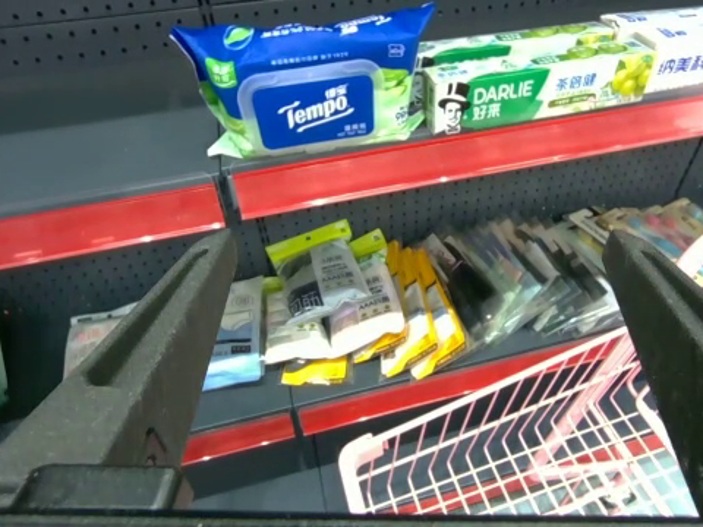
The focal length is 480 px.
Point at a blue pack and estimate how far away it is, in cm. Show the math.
Pixel: (305, 85)
Edges: (200, 93), (412, 73)
Size in pixels = sqrt((412 - 200)^2 + (93 - 73)^2) = 213 px
Real size: about 16.9 cm
Distance = focal length * real size / size in pixels = 480 * 16.9 / 213 = 38.1 cm
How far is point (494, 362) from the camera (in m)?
0.735
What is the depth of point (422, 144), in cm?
43.7
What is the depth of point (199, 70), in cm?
36.6
